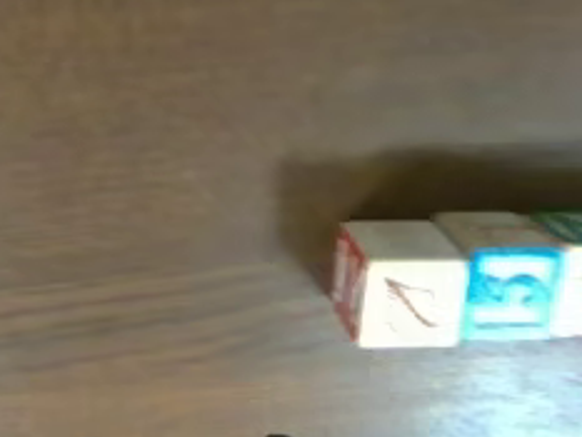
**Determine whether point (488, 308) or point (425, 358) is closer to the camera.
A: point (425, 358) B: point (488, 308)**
B

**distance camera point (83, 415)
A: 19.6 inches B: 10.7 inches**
B

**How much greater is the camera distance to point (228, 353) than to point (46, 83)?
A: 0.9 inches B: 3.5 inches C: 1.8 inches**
C

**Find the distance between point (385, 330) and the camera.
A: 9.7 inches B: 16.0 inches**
A

